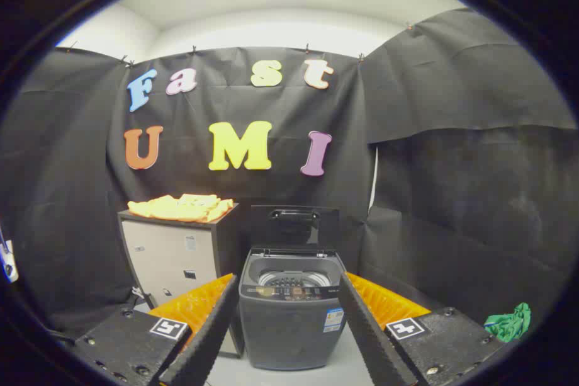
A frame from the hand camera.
The lid located at (293, 228) and the small toy washing machine located at (293, 316): distance? Estimated: 15.6 inches.
Which sits further from the lens, the lid located at (293, 228) or the small toy washing machine located at (293, 316)? That's the lid.
Need to know how long the lid located at (293, 228) is before moving on. close to 13.6 inches
